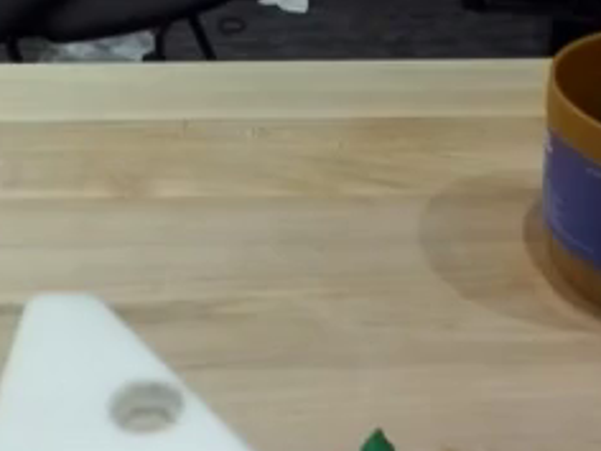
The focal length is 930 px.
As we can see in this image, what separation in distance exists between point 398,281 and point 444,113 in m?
0.185

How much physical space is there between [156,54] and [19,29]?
96.4 cm

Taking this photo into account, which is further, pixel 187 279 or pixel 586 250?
pixel 187 279

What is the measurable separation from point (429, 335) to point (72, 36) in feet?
5.076

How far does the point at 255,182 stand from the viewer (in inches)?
21.14

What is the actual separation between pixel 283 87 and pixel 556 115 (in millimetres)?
254

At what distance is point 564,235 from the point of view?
43.9 cm

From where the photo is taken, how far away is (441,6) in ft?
10.069

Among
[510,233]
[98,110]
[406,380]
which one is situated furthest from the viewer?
[98,110]

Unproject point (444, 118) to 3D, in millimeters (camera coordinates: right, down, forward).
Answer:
(94, -70, 606)

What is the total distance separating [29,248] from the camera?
480 millimetres

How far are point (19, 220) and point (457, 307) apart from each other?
0.237m

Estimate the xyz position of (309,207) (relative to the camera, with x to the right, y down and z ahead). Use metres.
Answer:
(0.005, -0.010, 0.516)

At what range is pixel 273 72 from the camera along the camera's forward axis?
65.5cm

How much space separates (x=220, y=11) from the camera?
3.007 metres

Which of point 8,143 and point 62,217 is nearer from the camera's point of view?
point 62,217

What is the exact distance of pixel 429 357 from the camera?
1.381 ft

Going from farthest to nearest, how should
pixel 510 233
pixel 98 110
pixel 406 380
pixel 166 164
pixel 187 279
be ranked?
pixel 98 110, pixel 166 164, pixel 510 233, pixel 187 279, pixel 406 380

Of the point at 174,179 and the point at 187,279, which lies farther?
the point at 174,179

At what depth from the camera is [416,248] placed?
48.7 cm

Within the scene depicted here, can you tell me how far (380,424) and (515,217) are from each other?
0.173 metres

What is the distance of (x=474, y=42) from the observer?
2841 millimetres

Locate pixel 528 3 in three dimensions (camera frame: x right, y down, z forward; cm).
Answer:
(73.2, -71.4, 297.5)
